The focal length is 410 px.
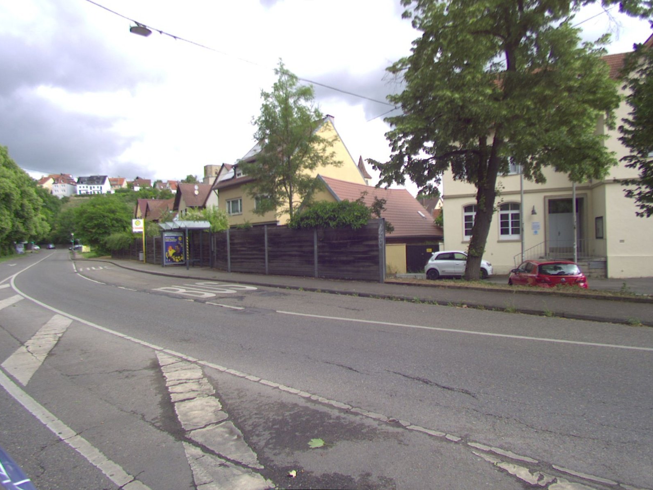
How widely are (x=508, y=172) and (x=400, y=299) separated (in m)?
9.18

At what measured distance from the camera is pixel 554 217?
78.4 feet

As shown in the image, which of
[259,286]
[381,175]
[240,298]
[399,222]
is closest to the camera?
[240,298]

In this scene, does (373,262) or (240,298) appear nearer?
(240,298)

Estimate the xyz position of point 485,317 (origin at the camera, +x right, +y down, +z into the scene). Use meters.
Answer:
(3.12, 1.40, 8.17)

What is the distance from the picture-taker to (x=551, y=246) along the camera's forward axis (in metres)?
23.9

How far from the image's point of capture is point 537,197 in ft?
76.7

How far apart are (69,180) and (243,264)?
25.0 meters

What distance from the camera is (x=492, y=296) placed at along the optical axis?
10.1m

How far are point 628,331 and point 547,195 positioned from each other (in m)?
18.5

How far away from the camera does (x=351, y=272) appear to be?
560 inches

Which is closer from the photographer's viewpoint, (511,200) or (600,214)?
(600,214)

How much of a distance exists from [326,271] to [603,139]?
380 inches

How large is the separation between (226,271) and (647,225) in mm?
20111

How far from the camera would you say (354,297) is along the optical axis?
11.2 metres

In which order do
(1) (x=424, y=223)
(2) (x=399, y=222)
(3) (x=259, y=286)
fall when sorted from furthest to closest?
1. (1) (x=424, y=223)
2. (2) (x=399, y=222)
3. (3) (x=259, y=286)

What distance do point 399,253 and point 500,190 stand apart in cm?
1303

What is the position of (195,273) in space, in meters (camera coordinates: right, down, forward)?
(-6.48, 1.39, 19.93)

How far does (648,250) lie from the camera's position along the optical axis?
1962cm

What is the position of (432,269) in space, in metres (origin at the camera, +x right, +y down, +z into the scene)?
(5.97, 1.34, 23.15)

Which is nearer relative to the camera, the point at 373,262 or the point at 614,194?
the point at 373,262

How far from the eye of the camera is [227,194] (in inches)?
1494

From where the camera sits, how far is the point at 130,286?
54.2ft
